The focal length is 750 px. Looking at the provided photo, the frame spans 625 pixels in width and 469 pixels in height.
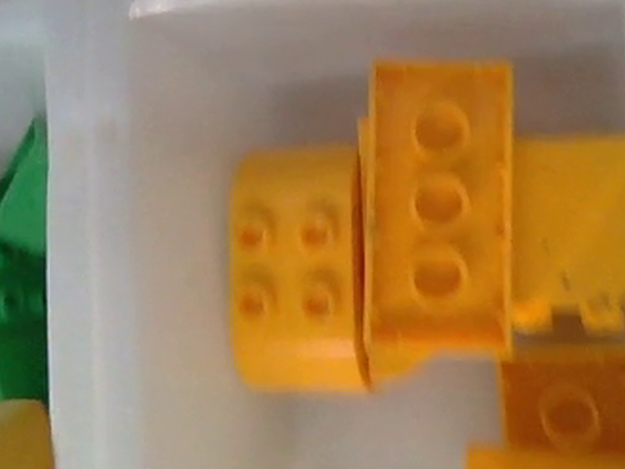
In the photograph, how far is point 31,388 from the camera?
222mm

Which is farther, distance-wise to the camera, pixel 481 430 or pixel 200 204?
pixel 481 430

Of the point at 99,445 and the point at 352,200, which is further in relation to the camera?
the point at 352,200

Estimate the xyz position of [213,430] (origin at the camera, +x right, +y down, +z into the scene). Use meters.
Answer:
(-0.021, 0.042, 0.169)

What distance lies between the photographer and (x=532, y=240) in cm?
16.7

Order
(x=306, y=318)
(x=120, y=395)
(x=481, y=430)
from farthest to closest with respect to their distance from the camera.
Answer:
(x=481, y=430) > (x=306, y=318) > (x=120, y=395)

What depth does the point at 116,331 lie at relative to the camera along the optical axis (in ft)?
0.497

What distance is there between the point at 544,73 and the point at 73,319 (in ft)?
0.432

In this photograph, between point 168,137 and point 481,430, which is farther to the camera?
point 481,430

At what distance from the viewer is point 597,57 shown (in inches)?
7.49

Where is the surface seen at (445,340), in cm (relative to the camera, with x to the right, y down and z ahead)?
(2.9, 2.3, 16.3)

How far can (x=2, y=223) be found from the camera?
8.63 inches

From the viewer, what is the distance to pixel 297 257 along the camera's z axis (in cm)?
17.7

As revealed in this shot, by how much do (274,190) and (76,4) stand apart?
0.061 meters

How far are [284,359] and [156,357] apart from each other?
1.46 inches

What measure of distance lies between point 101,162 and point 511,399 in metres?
0.106

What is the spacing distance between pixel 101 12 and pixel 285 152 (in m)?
0.058

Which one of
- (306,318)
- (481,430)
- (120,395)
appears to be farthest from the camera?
(481,430)

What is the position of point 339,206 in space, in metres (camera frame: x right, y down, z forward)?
(0.006, -0.007, 0.175)

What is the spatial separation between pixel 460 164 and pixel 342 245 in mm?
33

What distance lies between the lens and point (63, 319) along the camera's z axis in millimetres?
156

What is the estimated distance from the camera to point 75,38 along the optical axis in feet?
0.515

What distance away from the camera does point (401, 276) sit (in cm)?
16.5
